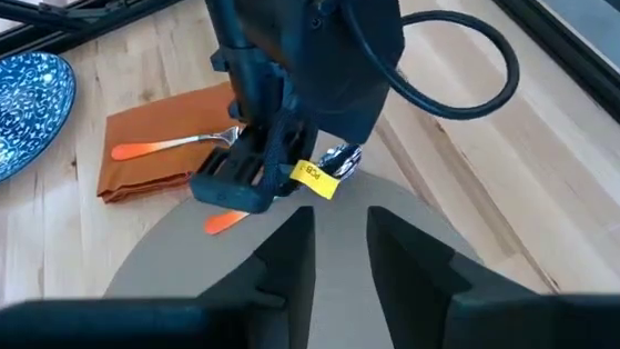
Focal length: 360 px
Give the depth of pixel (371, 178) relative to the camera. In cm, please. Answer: 35.4 cm
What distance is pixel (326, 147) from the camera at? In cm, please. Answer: 37.6 cm
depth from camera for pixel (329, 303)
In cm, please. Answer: 31.1 cm
